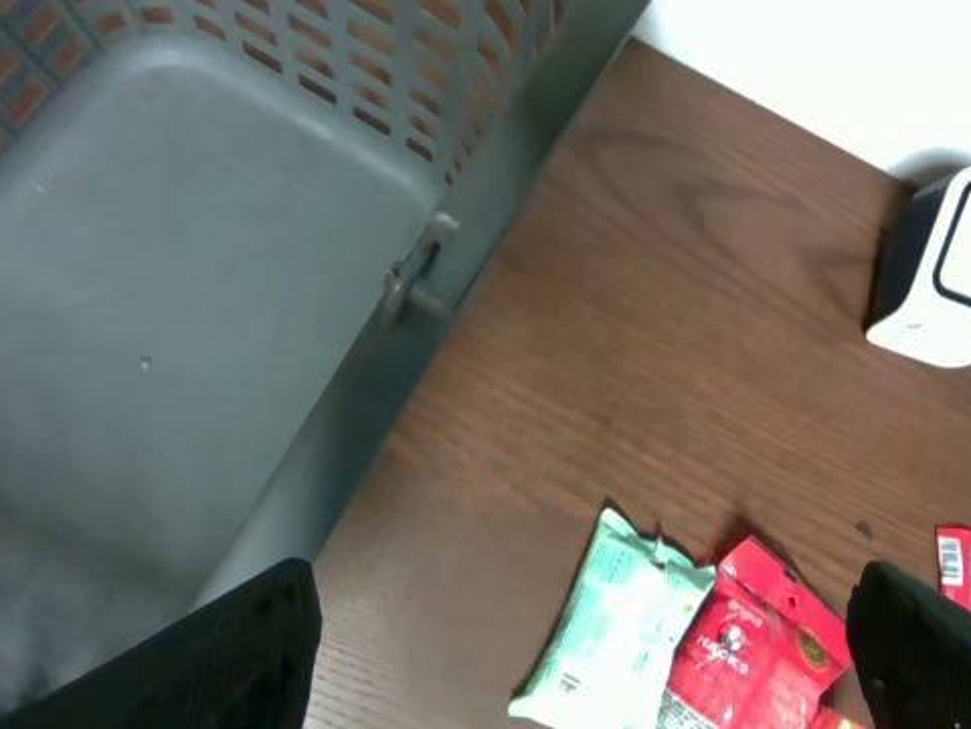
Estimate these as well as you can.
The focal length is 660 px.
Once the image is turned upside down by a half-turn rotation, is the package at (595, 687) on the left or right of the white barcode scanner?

right

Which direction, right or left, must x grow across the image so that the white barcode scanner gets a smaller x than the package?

left

